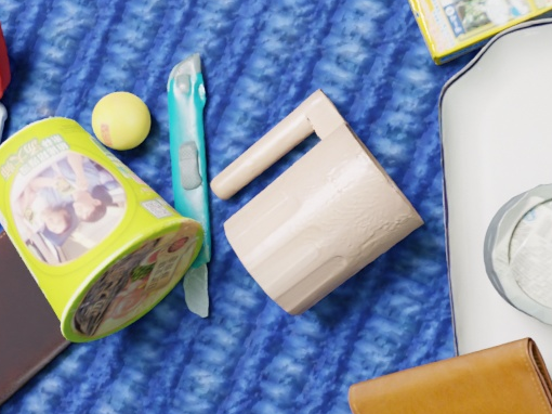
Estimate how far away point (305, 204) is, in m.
0.613
